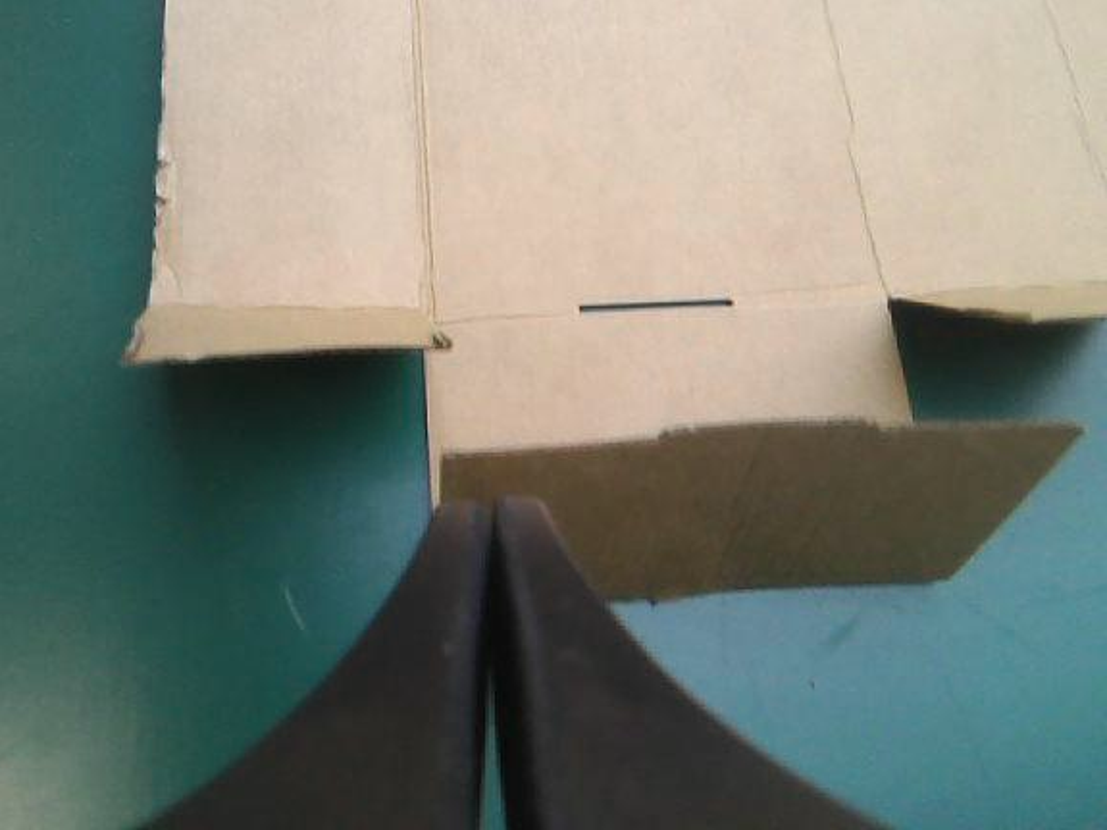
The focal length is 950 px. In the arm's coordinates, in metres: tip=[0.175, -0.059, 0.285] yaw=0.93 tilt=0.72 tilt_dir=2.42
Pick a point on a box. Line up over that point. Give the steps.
Box: at (626, 99)
Spot straight below the gripper: (455, 636)
Offset right in the image ≈ 0.075 m
Offset up in the image ≈ 0.208 m
Image right, in the arm's axes = (cos(yaw), sin(yaw)) = (cos(0.93), sin(0.93)) = (0.598, 0.802)
Image up, in the arm's axes = (-sin(yaw), cos(yaw)) = (-0.802, 0.598)
Move = offset right × image right + offset up × image up = 0.075 × (0.598, 0.802) + 0.208 × (-0.802, 0.598) = (-0.122, 0.185) m
New position = tip + move = (0.175, -0.059) + (-0.122, 0.185) = (0.053, 0.126) m
Length of the move = √((-0.122)² + 0.185²) = 0.222 m
Lined up to begin with (within 0.02 m)? 0.222 ≥ 0.02, so no
